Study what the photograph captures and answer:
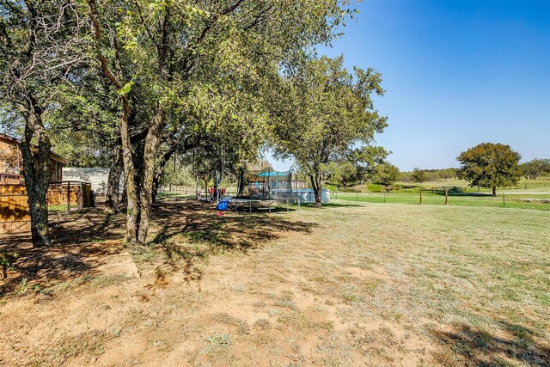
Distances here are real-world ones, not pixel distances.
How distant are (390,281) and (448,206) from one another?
20.6 metres

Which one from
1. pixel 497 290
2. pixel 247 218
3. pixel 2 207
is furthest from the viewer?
pixel 247 218

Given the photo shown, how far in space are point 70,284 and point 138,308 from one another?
142 centimetres

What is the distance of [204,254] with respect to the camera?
665 cm

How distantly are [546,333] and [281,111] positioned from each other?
7177mm

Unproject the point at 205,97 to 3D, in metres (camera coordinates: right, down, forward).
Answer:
(-1.45, -1.80, 5.80)

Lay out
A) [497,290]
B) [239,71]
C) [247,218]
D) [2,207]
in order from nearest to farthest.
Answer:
[497,290], [239,71], [2,207], [247,218]

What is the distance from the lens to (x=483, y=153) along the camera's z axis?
39750 mm

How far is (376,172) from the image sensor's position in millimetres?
25578

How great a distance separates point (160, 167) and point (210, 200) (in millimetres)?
8449

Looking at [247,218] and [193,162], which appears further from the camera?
[193,162]

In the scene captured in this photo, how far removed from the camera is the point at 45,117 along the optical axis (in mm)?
10492

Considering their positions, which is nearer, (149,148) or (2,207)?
(149,148)

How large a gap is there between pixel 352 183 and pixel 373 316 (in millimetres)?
41877

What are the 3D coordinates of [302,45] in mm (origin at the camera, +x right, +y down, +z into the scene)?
(792, -4022, 8117)

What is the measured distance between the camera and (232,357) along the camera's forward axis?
279 cm

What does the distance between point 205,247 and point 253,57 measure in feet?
17.3

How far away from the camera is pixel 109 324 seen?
334cm

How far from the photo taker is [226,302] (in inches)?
161

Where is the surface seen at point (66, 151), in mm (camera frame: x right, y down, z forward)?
(-23209, -3541, 30906)

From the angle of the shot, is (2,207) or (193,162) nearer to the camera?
(2,207)

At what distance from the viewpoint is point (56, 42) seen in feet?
16.2

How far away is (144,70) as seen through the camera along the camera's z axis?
6.90 metres
